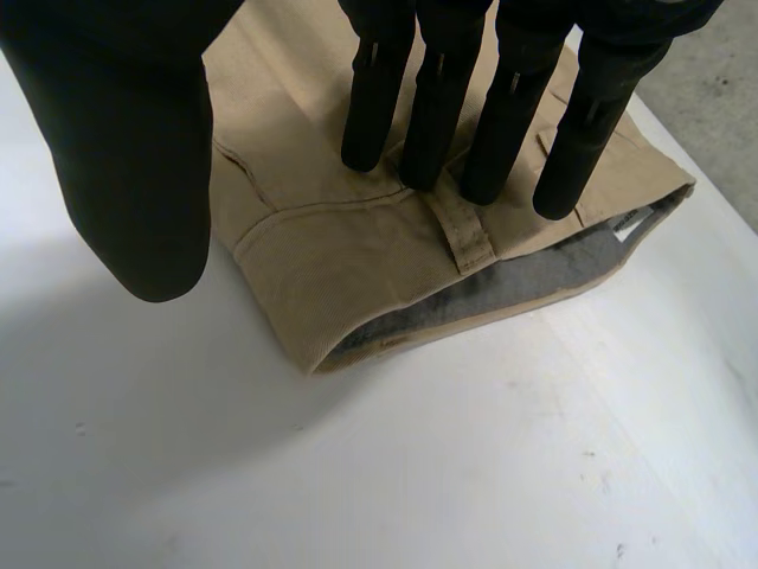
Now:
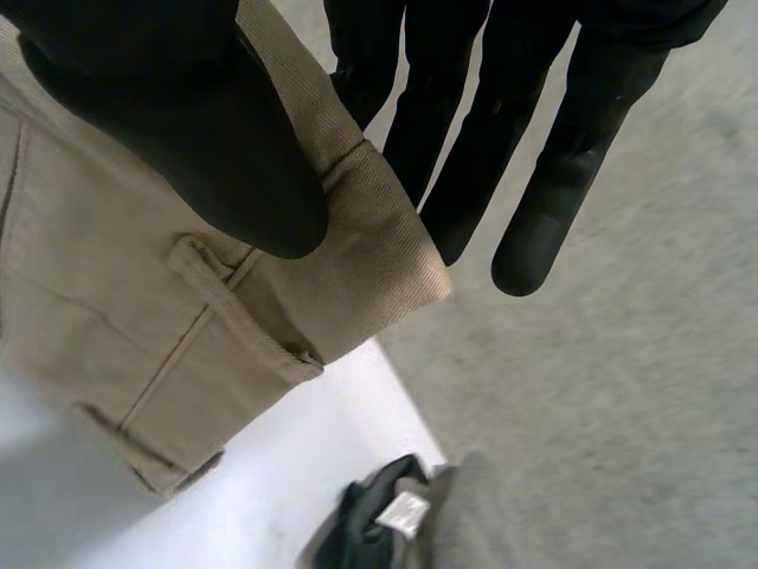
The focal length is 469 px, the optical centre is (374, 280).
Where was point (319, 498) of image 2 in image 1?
[755, 344]
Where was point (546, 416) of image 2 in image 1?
out of view
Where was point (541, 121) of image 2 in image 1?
out of view
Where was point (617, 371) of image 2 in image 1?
out of view
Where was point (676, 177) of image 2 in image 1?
out of view
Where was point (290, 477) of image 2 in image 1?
[719, 313]
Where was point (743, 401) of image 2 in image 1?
out of view
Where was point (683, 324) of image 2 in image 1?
out of view
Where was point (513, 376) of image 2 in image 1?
out of view
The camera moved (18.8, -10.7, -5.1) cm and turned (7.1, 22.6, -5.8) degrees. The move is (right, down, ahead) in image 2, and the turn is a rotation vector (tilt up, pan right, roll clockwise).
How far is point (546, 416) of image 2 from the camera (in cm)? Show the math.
Match in image 1: out of view, so can't triangulate
Depth: about 70.4 cm
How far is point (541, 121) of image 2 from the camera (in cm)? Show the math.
Match in image 1: out of view, so can't triangulate
Depth: about 65.4 cm
